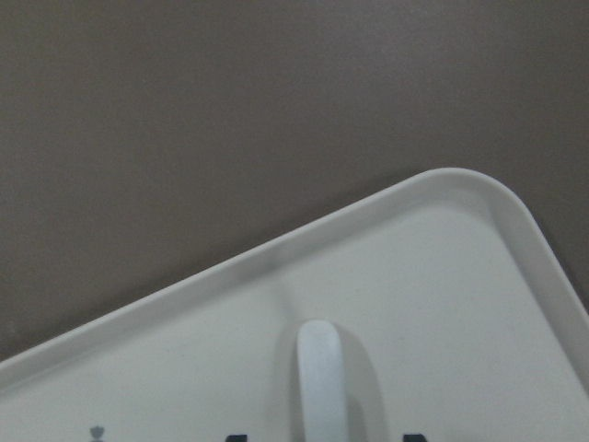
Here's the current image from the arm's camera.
> What depth does the camera see point (280, 244) at? Round it.
0.17 m
> Report the depth value at point (285, 105). Round it.
0.20 m
> what's the real distance point (231, 177) to point (285, 105)
Round it.
0.04 m
> How far does the camera sit from point (355, 45)? Round it.
0.20 m
> What distance is point (231, 177) from the camera at? Round it.
0.19 m
